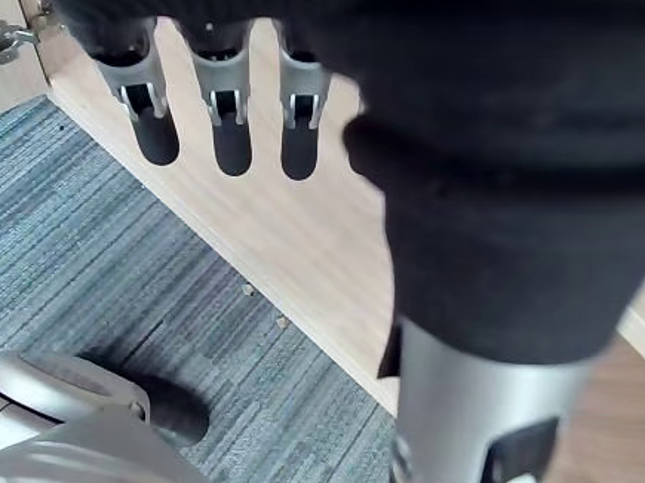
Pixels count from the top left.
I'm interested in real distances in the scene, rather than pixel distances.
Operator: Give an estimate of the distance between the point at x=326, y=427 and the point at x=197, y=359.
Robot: 8.0in
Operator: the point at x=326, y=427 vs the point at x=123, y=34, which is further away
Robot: the point at x=326, y=427
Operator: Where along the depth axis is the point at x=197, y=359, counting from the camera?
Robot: 22.7in
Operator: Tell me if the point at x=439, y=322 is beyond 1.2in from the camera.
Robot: yes
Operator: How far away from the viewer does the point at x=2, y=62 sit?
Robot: 17.1in
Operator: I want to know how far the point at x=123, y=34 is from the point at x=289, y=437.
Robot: 22.9in
